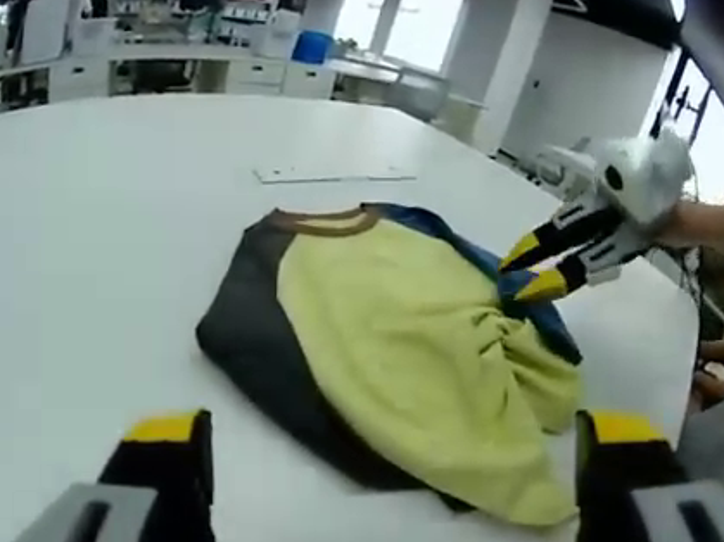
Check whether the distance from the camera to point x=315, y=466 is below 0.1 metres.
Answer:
no
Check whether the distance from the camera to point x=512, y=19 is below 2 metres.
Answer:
no
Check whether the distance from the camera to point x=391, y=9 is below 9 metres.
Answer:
yes
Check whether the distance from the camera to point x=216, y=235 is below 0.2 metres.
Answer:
no
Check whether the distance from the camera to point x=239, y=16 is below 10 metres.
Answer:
yes
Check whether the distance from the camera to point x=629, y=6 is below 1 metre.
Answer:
no
